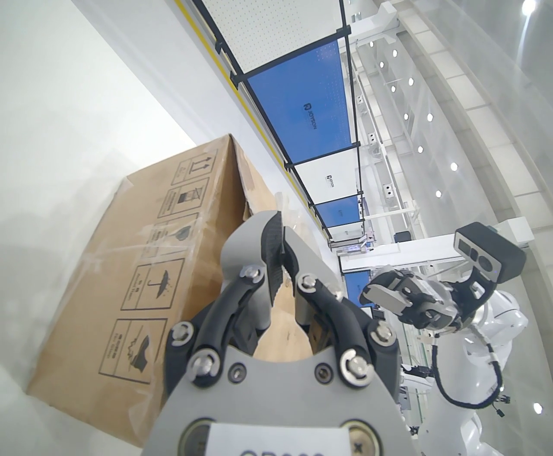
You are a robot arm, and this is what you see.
Question: Distance of the box at column 142, row 259 from the lens (m)?
Answer: 0.15

Question: How far away does the surface at column 83, row 238 sit from the point where this was shot (m)?
Answer: 0.20

Question: How far is the surface at column 296, row 90 from me, looking through this camera (m)?
Answer: 2.17

